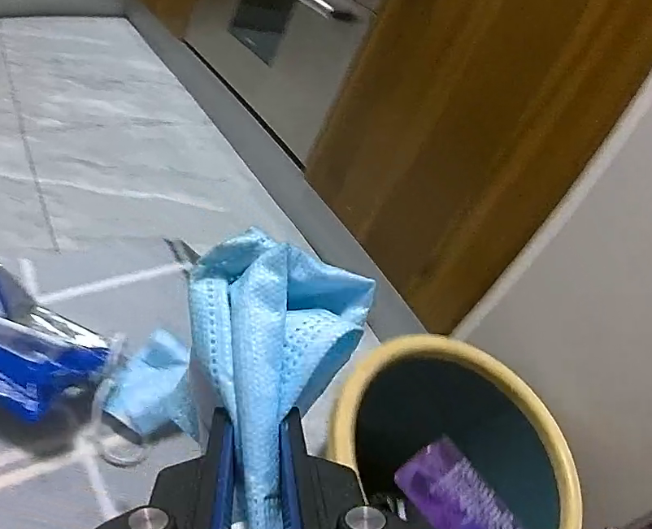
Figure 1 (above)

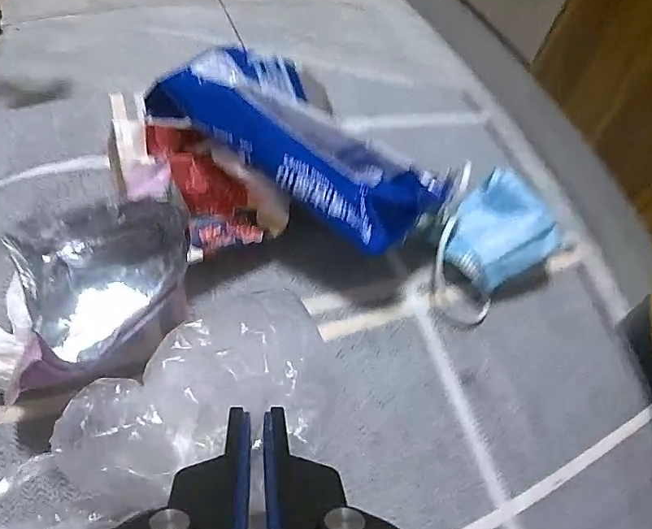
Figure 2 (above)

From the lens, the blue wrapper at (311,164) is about 22.8cm away.
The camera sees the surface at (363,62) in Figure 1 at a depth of 75.1cm.
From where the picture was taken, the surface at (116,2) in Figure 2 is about 77.4cm away.
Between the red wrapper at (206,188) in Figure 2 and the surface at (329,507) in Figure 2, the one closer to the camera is the surface at (329,507) in Figure 2.
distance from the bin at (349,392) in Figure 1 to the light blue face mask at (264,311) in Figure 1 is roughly 26.5cm
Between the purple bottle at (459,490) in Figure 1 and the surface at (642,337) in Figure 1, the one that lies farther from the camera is the surface at (642,337) in Figure 1.
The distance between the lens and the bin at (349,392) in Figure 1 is 36.5cm.
